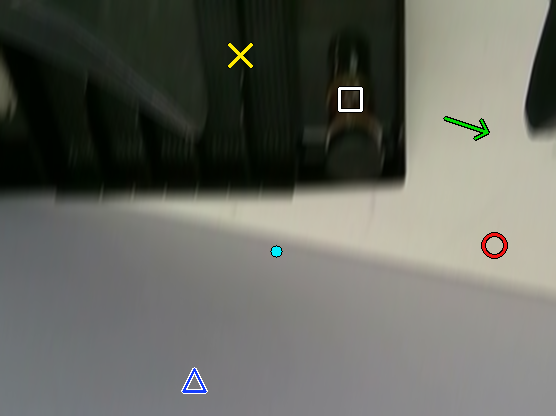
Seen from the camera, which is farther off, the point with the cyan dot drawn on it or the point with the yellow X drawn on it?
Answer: The point with the cyan dot drawn on it.
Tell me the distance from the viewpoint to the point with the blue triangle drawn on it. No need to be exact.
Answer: 18 inches.
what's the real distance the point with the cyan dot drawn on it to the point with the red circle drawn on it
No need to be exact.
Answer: 9 inches.
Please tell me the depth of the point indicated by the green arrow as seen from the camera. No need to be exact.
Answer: 20 inches.
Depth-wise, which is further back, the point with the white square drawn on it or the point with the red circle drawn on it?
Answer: The point with the red circle drawn on it.
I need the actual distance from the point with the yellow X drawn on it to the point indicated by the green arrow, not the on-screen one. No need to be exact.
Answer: 9 inches.
